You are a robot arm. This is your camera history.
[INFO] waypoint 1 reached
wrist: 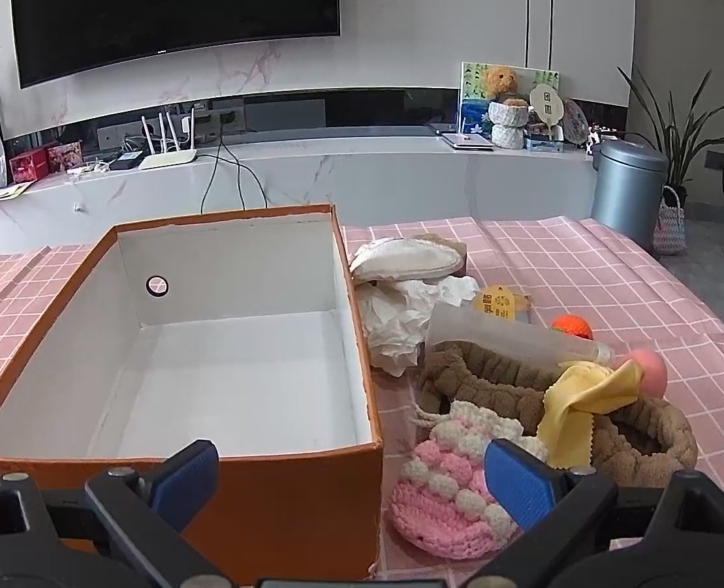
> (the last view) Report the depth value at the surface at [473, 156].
158.2 cm
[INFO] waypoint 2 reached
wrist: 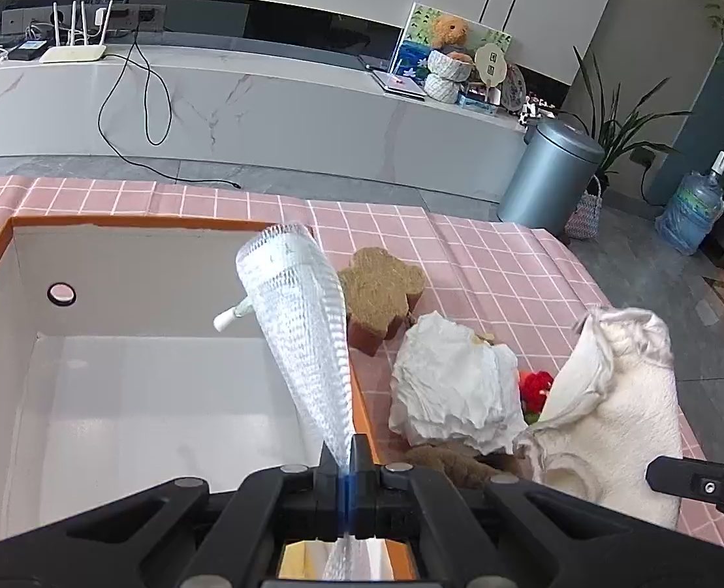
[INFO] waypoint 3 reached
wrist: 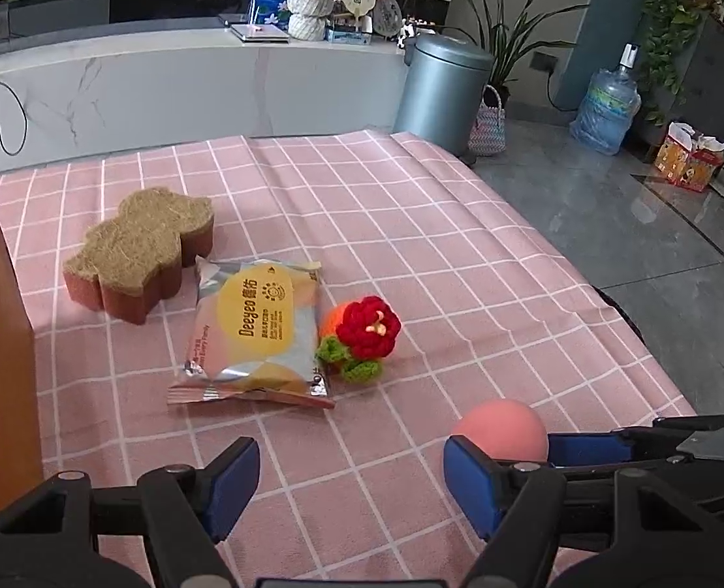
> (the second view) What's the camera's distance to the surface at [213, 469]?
30.3 cm
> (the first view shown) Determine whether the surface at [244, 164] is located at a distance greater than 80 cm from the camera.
yep
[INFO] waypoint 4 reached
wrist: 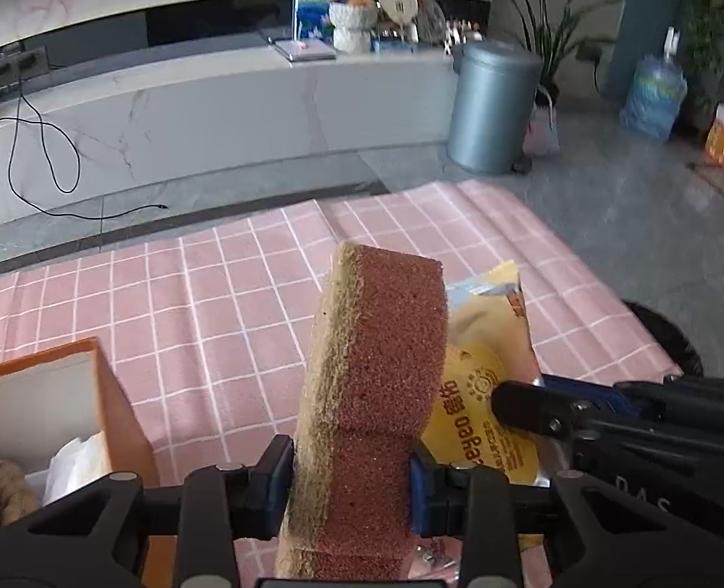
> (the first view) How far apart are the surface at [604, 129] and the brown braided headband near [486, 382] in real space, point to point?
182.5 cm
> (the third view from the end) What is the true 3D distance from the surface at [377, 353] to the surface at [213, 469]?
18.1 cm
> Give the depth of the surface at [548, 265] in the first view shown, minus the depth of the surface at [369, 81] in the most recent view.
-79.0 cm
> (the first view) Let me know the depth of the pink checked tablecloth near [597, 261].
61.6 cm
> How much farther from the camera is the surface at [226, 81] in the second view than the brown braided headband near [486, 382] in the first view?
95.1 cm
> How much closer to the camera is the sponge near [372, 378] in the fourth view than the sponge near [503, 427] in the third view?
11.4 cm
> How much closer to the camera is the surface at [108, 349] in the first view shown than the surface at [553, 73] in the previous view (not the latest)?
172.3 cm
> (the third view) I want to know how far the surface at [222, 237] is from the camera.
38.0 cm
